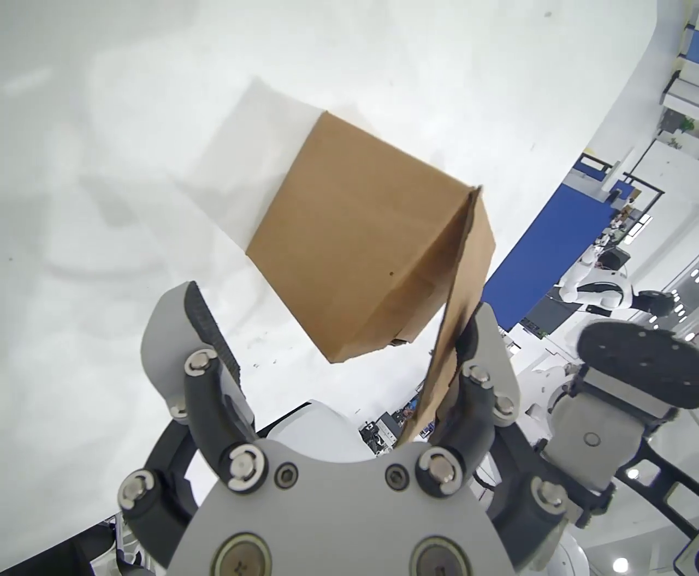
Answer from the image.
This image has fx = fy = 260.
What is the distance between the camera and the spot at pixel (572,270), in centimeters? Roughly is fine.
It's 183 cm away.

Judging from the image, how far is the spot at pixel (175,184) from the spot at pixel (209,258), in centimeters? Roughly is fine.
Just about 4 cm.

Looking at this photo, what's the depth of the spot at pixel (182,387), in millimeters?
The depth is 76 mm.

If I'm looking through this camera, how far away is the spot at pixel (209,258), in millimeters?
Around 130 mm.

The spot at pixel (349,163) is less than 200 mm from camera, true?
yes

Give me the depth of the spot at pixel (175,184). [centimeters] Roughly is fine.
10 cm or so.

